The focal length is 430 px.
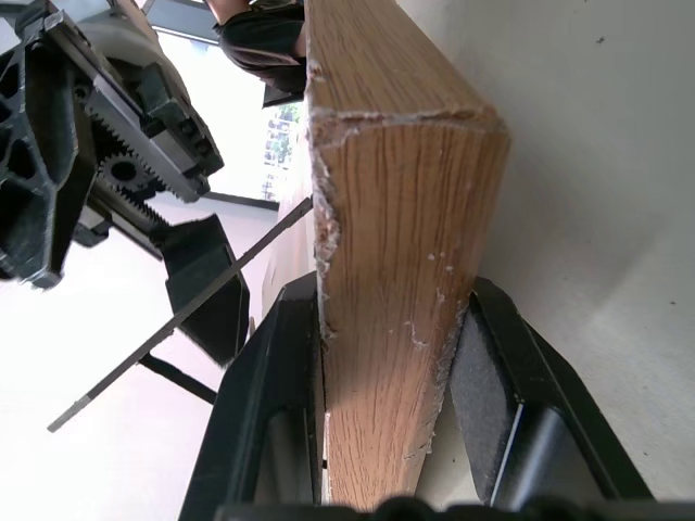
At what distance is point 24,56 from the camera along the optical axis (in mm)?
108

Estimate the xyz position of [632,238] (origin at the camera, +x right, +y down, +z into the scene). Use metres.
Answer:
(0.050, -0.004, 0.075)

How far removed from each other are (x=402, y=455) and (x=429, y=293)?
6.5 centimetres

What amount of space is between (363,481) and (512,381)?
0.080 m

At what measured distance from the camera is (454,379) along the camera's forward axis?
0.089 metres

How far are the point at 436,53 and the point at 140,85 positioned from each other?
0.354 ft

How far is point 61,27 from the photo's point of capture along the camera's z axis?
114 mm

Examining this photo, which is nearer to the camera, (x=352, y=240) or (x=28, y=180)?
(x=352, y=240)

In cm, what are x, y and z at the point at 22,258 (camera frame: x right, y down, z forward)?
(-6.7, -0.1, 8.7)

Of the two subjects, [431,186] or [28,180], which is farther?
[28,180]

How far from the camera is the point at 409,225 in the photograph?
0.065 metres

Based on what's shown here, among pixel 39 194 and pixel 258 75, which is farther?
pixel 258 75

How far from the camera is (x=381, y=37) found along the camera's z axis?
0.290 feet

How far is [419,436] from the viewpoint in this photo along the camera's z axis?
0.110 m

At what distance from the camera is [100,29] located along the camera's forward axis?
5.73 inches

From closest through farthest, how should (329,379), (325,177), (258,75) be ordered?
(325,177), (329,379), (258,75)

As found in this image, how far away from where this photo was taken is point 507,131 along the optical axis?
0.062 meters

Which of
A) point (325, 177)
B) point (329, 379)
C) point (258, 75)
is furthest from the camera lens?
point (258, 75)

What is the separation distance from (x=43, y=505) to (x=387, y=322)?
78.0 cm

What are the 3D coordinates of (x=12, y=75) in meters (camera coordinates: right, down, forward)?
(-0.088, -0.049, 0.111)

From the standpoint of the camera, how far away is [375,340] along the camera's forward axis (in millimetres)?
78

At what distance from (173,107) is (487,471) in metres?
0.136
